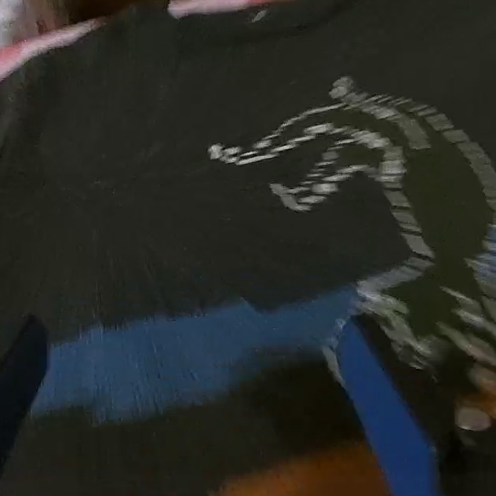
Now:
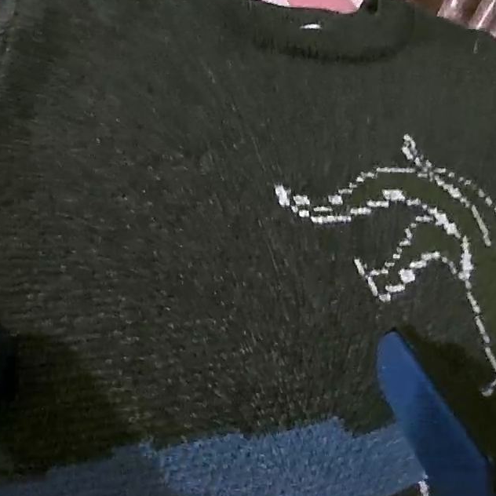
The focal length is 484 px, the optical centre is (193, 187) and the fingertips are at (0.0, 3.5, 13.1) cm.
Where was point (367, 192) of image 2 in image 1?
[294, 131]
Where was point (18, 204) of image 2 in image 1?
[33, 196]
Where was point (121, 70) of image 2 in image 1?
[102, 94]
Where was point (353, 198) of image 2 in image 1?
[280, 139]
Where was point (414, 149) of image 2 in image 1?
[350, 86]
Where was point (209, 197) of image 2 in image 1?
[166, 166]
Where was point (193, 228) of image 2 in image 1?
[155, 191]
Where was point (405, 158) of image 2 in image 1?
[333, 98]
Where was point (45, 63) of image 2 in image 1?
[47, 105]
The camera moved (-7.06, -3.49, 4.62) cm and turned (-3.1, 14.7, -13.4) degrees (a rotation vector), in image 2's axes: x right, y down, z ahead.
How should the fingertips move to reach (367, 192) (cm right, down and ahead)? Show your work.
Same point in image 1: (294, 131)
Lens distortion: small
Corrected for the turn = (294, 131) rotated by (3.1, -14.7, 13.4) degrees = (183, 116)
Parallax in x = 183 − 367 = -184 px
Pixels from centre = 183 − 193 = -10 px
Depth = (focal length × move right − pixels from centre × move ahead) ÷ parallax = (484 × (-7.06) − (-10) × 4.62) ÷ (-184) = (-3417.04 − (-46.2)) ÷ (-184) = -3370.84 ÷ (-184) = 18.3 cm
Right of the camera ≈ 6.9 cm
Down from the camera ≈ 0.2 cm
Offset = (right, down, depth) − fingertips = (6.9, 0.2, 18.3) − (0.0, 3.5, 13.1) = (6.9, -3.3, 5.2) cm
Would closing now pinch that exact spot? no
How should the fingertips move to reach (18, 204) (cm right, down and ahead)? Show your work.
Same point in image 1: (33, 196)
Lens distortion: small
Corrected for the turn = (33, 196) rotated by (3.1, -14.7, 13.4) degrees = (-115, 111)
Parallax in x = -115 − 18 = -133 px
Pixels from centre = -115 − 193 = -308 px
Depth = (focal length × move right − pixels from centre × move ahead) ÷ parallax = (484 × (-7.06) − (-308) × 4.62) ÷ (-133) = (-3417.04 − (-1422.96)) ÷ (-133) = -1994.08 ÷ (-133) = 15.0 cm
Right of the camera ≈ -5.7 cm
Down from the camera ≈ 0.5 cm
Offset = (right, down, depth) − fingertips = (-5.7, 0.5, 15.0) − (0.0, 3.5, 13.1) = (-5.7, -3.0, 1.9) cm
Would closing now pinch that exact spot? no
